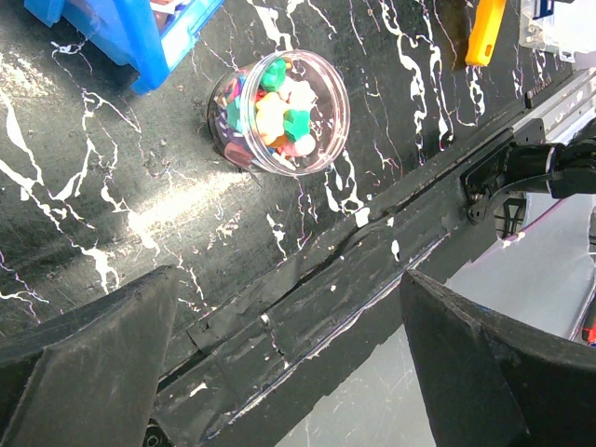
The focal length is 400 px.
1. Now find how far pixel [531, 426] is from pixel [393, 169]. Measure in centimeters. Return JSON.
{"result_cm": 36.5}
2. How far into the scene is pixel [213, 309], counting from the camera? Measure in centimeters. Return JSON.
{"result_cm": 31.6}
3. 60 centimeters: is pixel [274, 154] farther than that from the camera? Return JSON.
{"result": false}
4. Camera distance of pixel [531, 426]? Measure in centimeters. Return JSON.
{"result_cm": 6.8}
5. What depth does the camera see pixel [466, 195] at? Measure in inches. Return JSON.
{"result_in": 19.6}
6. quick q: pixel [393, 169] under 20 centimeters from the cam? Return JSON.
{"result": false}
